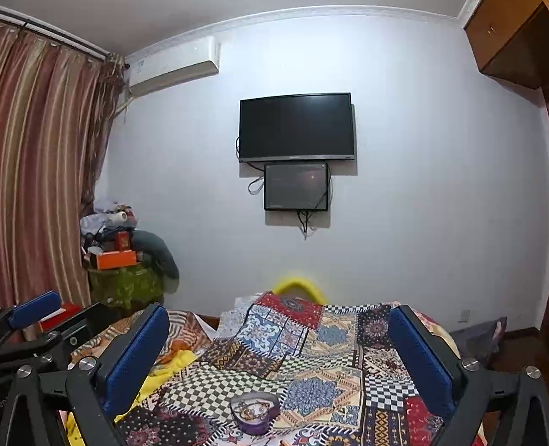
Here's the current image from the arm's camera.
Measure the surface at (270, 82) to the surface at (193, 333), straight line. Reply in plain English.
Answer:
It's about 163.1 cm.
Is the surface at (352, 92) out past 83 cm from the camera?
Answer:
Yes
Let me know the depth of the surface at (104, 425). Reply in plain English.
Answer:
4.2 cm from the camera.
how far is the surface at (104, 425) from the surface at (221, 425) in real life
Reply in plain English.
Answer:
Around 48.8 cm.
what depth is the surface at (221, 425) at
Reply in plain English.
Answer:
About 38.8 cm.
Quick one: depth of the surface at (142, 362)? Reply in plain English.
Answer:
Roughly 8.5 cm.
Depth-wise, the surface at (193, 333) or the surface at (280, 397): which comes first? Reply in plain English.
Answer:
The surface at (280, 397).
Find the distance between the surface at (270, 82) and the camera. Reply in plain English.
Answer:
I'd estimate 164.4 cm.
